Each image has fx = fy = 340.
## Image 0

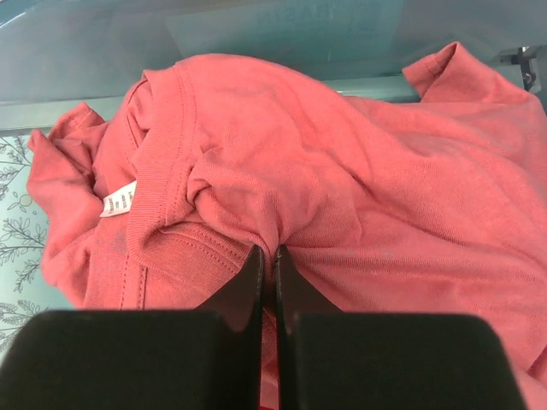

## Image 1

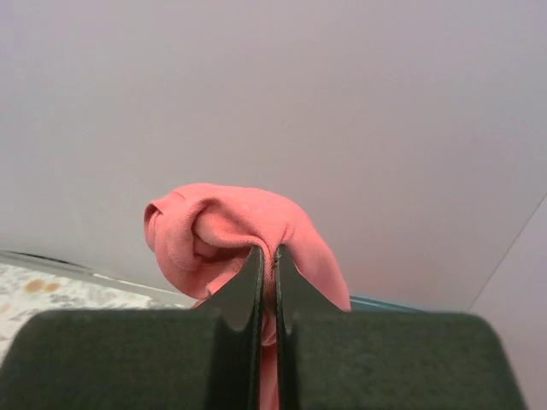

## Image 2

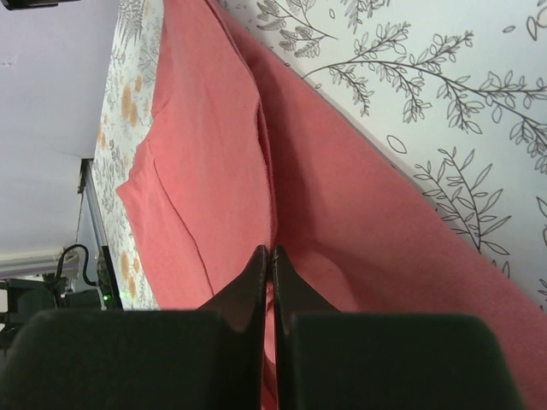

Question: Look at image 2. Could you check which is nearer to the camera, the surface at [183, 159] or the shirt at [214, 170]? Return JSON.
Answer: {"estimate": "shirt at [214, 170]"}

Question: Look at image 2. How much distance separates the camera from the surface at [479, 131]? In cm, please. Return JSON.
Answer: {"estimate_cm": 11.2}

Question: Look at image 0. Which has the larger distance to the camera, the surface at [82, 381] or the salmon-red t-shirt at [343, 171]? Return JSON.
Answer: {"estimate": "salmon-red t-shirt at [343, 171]"}

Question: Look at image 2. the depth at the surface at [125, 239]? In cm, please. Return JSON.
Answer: {"estimate_cm": 45.8}

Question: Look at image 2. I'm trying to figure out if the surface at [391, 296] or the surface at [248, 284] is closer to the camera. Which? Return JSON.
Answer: {"estimate": "surface at [248, 284]"}

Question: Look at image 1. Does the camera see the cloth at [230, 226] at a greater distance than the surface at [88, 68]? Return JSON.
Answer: {"estimate": false}

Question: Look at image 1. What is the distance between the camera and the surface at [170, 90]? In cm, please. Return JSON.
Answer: {"estimate_cm": 50.7}

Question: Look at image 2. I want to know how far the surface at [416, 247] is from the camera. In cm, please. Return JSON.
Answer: {"estimate_cm": 12.3}

